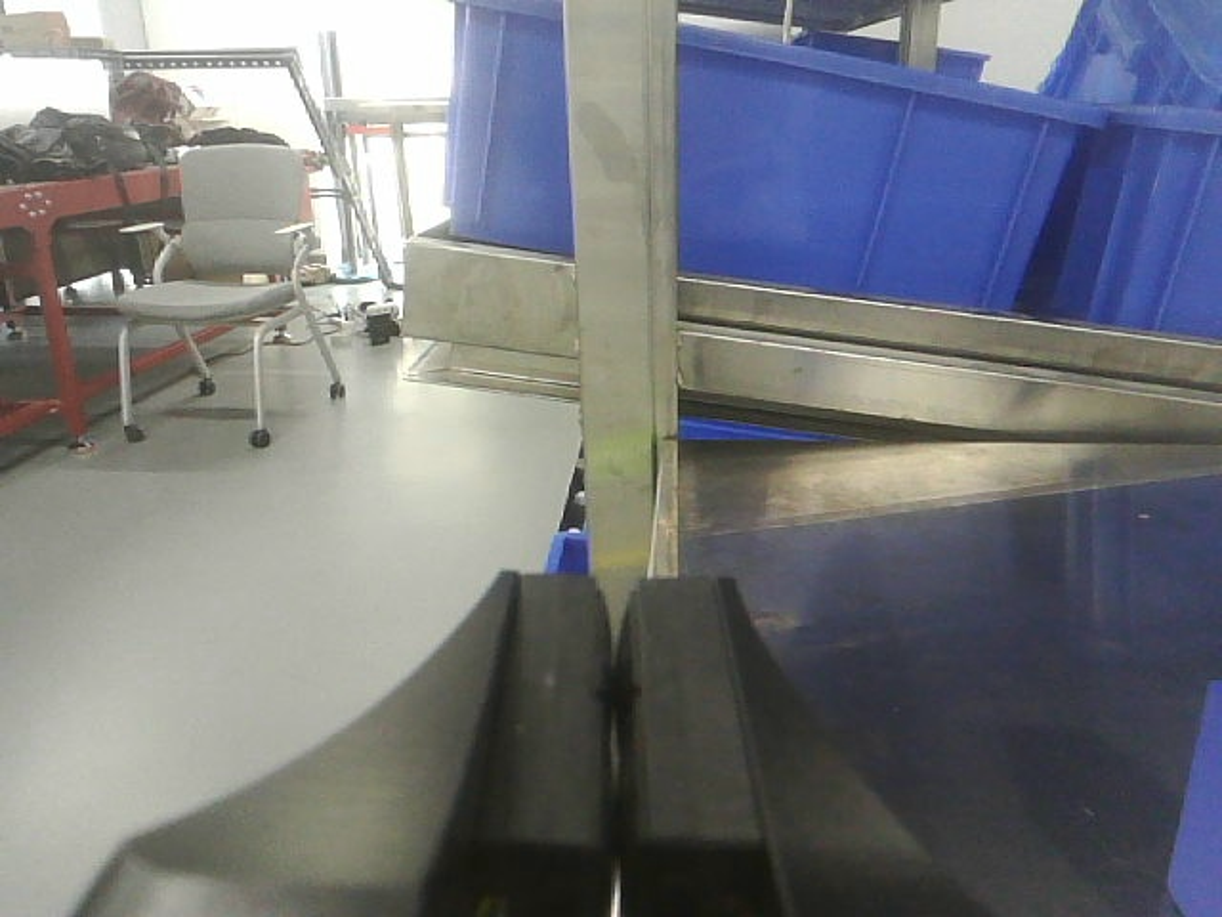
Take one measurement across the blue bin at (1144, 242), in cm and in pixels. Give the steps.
True size ~ 14.5 cm
Edge pixels: (1135, 326), (1159, 108)
Size in the image = sqrt((1159 - 1135)**2 + (326 - 108)**2) = 219 px
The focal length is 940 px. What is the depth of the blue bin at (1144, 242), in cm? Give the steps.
Depth = focal length * true size / size in the image = 940 * 14.5 / 219 = 62.2 cm
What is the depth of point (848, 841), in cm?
7.0
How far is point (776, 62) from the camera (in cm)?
64.5
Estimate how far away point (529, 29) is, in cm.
62.3
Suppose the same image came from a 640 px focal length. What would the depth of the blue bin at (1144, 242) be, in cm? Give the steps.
Depth = focal length * true size / size in the image = 640 * 14.5 / 219 = 42.4 cm
